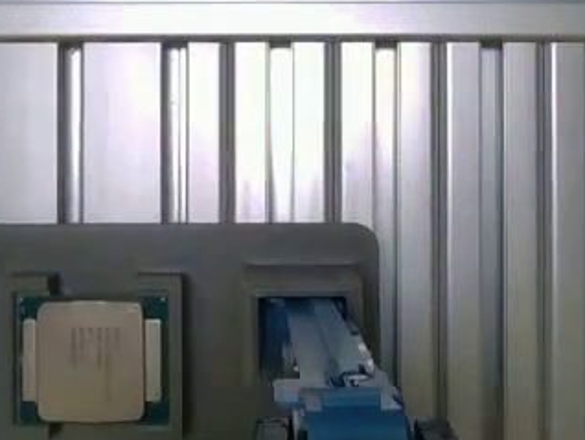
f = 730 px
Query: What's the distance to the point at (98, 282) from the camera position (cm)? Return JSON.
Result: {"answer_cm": 26.5}
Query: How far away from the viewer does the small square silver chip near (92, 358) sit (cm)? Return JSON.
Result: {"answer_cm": 25.3}
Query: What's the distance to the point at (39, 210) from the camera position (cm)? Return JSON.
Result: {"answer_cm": 27.3}
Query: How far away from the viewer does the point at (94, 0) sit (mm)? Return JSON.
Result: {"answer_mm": 269}
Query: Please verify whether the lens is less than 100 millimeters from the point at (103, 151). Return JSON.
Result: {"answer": false}
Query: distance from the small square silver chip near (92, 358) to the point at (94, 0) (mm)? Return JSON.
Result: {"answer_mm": 131}
